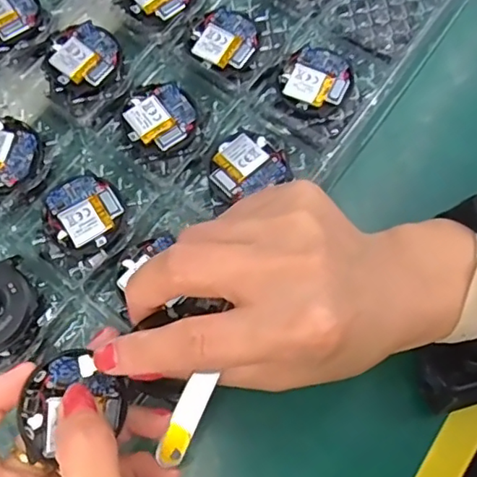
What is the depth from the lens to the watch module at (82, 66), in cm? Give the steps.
Edges: (83, 22), (83, 99)
Actual span parallel to the image plane: about 4.5 cm
Span in the image = 99 - 22 = 77 px
Focal length: about 570 px
Distance from the camera = focal length * actual span / span in the image = 570 * 4.5 / 77 = 33.3 cm
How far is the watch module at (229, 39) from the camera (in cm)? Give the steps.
Edges: (189, 39), (260, 39)
Actual span parallel to the image plane: about 4.1 cm
Span in the image = 260 - 189 = 71 px
Distance from the camera = focal length * actual span / span in the image = 570 * 4.1 / 71 = 32.9 cm
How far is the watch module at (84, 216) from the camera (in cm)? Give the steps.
Edges: (43, 211), (125, 211)
Actual span parallel to the image plane: about 4.4 cm
Span in the image = 125 - 43 = 82 px
Distance from the camera = focal length * actual span / span in the image = 570 * 4.4 / 82 = 30.6 cm
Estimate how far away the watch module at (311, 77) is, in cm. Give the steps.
Edges: (286, 61), (346, 97)
Actual span parallel to the image plane: about 3.9 cm
Span in the image = sqrt((346 - 286)^2 + (97 - 61)^2) = 70 px
Distance from the camera = focal length * actual span / span in the image = 570 * 3.9 / 70 = 31.8 cm
